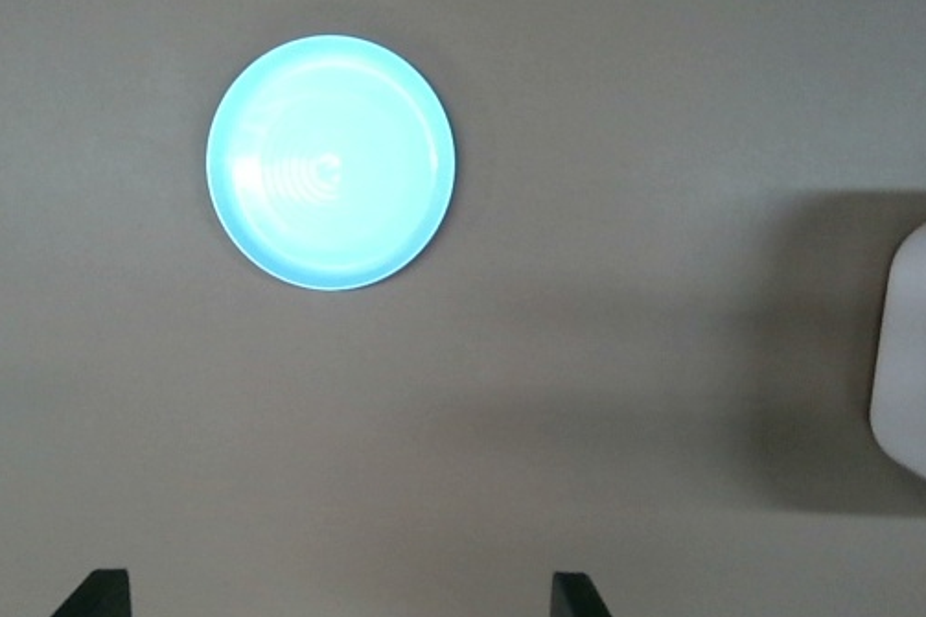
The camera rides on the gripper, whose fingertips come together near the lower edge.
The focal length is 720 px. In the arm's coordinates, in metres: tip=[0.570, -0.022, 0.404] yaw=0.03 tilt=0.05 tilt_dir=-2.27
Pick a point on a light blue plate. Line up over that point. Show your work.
Light blue plate: pixel (332, 159)
Where the gripper would land: (388, 358)
Gap right in the picture ~ -0.038 m
Gap up in the picture ~ 0.154 m
Picture right, in the arm's axes = (cos(yaw), sin(yaw)) = (cos(0.03), sin(0.03)) = (1.000, 0.030)
Picture up, in the arm's axes = (-sin(yaw), cos(yaw)) = (-0.030, 1.000)
Move = gap right * picture right + gap up * picture up = -0.038 * (1.000, 0.030) + 0.154 * (-0.030, 1.000) = (-0.043, 0.153) m
New position = tip + move = (0.570, -0.022) + (-0.043, 0.153) = (0.527, 0.131) m
Length of the move = sqrt((-0.043)**2 + 0.153**2) = 0.159 m
Lined up already (within 0.02 m)? 0.159 >= 0.02, so no
